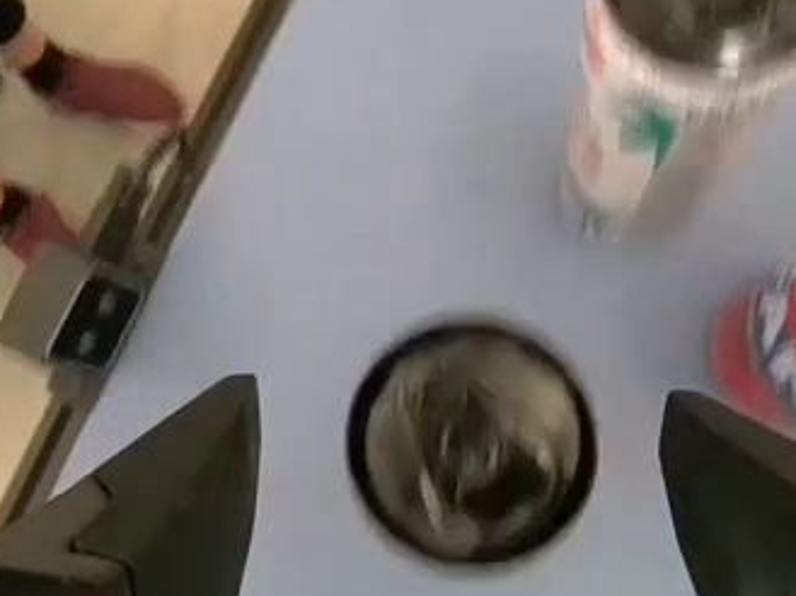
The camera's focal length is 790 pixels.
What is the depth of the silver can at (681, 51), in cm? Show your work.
Actual size ≈ 4.8 cm
Opposite edges: (587, 28), (791, 79)
Apparent size = √((791 − 587)² + (79 − 28)²) = 210 px
Distance from the camera = focal length × actual size / apparent size = 790 × 4.8 / 210 = 18.1 cm
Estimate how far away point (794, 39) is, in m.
0.175
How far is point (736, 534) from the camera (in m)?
0.086
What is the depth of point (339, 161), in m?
0.353
